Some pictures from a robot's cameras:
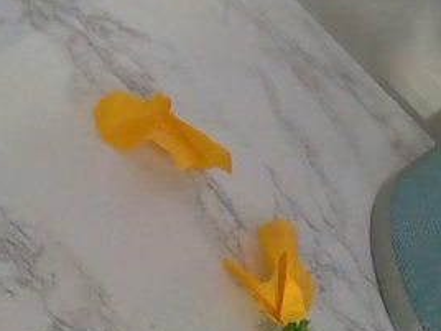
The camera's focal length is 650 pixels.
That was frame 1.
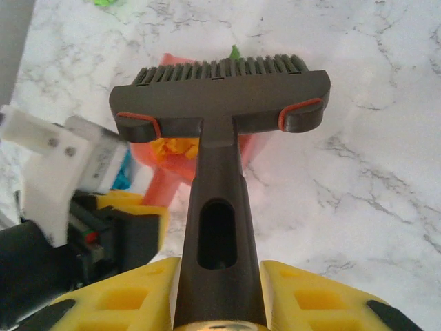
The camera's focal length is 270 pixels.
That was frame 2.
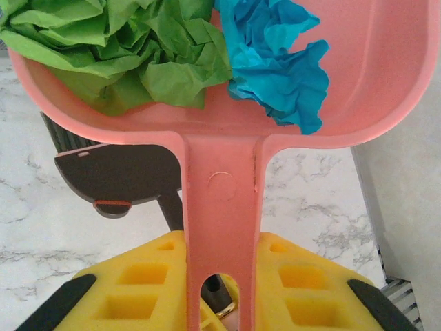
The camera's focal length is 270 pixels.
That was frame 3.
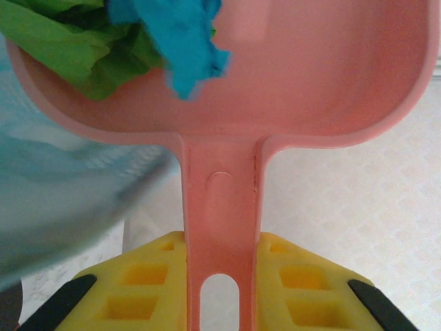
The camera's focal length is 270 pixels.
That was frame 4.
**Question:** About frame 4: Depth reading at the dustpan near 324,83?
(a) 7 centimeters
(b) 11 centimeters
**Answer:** (b) 11 centimeters

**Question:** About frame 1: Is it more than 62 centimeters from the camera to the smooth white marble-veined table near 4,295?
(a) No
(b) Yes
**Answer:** (a) No

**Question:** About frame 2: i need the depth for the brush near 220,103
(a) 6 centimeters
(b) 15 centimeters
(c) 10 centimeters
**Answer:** (b) 15 centimeters

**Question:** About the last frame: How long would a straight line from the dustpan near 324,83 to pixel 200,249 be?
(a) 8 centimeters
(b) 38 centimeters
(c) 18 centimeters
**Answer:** (a) 8 centimeters

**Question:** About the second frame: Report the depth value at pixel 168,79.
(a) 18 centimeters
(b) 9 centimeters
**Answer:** (a) 18 centimeters

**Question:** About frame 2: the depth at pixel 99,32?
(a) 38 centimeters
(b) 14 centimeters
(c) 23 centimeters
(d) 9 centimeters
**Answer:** (a) 38 centimeters

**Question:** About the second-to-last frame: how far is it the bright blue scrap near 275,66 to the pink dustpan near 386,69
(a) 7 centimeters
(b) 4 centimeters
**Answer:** (b) 4 centimeters

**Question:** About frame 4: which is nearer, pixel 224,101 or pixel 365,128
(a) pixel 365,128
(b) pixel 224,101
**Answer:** (a) pixel 365,128

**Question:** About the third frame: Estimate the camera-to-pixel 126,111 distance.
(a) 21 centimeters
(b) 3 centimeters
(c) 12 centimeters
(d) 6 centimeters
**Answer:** (c) 12 centimeters

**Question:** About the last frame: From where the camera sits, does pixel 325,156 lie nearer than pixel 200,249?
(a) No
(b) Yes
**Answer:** (a) No

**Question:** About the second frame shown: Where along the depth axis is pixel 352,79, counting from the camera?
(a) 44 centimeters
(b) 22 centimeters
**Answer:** (b) 22 centimeters

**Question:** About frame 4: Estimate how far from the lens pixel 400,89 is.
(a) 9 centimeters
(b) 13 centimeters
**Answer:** (a) 9 centimeters

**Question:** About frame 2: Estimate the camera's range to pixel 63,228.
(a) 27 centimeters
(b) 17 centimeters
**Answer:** (b) 17 centimeters

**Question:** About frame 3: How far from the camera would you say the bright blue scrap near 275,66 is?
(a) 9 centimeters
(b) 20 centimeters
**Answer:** (a) 9 centimeters

